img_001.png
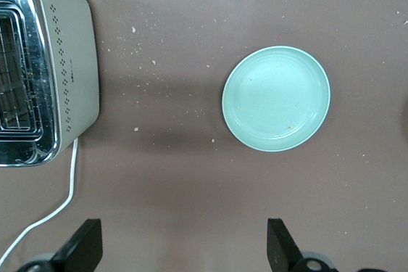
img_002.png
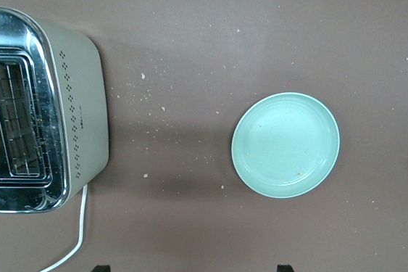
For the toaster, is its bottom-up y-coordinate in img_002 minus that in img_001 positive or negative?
Negative

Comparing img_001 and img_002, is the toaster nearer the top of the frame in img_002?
No

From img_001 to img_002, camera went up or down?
Up

